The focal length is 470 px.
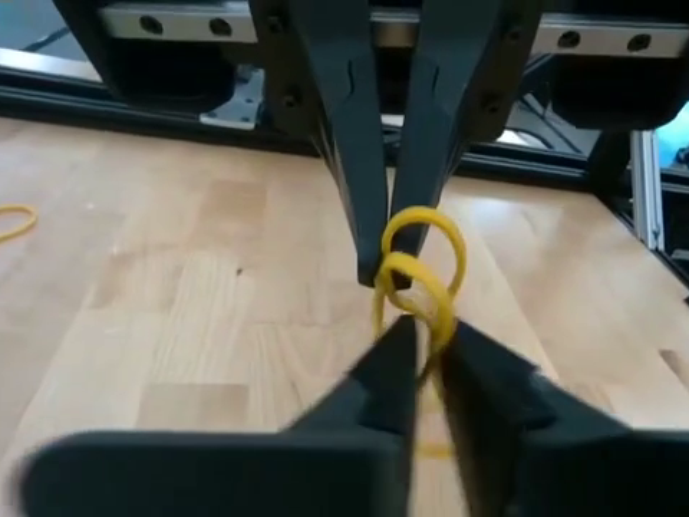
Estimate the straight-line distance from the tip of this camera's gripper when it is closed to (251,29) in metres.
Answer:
0.10

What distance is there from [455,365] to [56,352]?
0.745ft

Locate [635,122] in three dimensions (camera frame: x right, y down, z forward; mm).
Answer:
(95, -44, 143)

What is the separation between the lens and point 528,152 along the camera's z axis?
0.55 m

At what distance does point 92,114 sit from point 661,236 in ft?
1.84

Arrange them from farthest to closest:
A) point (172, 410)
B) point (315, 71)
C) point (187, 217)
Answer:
point (187, 217) → point (172, 410) → point (315, 71)

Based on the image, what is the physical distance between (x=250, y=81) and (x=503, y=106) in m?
0.41

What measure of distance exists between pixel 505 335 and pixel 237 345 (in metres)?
0.17

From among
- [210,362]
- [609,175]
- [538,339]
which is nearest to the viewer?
[210,362]

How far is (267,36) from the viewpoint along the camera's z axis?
0.405 ft

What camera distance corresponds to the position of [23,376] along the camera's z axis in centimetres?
23.0

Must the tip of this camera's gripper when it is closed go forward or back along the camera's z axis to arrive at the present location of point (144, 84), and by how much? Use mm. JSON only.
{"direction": "forward", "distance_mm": 47}

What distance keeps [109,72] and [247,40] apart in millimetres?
44

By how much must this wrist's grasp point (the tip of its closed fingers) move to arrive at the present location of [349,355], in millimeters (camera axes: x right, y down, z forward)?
(-16, 36, 161)

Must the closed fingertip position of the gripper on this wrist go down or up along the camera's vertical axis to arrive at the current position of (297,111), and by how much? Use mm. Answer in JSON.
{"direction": "up", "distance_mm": 64}

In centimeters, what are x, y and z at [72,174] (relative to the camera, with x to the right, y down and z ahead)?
(-21.0, -6.5, 37.8)

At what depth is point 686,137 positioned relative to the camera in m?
3.33

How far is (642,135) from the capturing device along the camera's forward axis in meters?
0.47

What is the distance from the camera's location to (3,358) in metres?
0.24

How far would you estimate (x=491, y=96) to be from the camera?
0.13m

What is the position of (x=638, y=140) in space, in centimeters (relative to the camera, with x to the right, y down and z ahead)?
(31.3, -12.7, 47.0)

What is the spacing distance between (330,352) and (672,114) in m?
0.20

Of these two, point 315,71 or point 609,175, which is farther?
point 609,175

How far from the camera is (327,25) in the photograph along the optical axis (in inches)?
4.34

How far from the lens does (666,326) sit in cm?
34.0

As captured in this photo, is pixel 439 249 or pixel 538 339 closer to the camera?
pixel 538 339
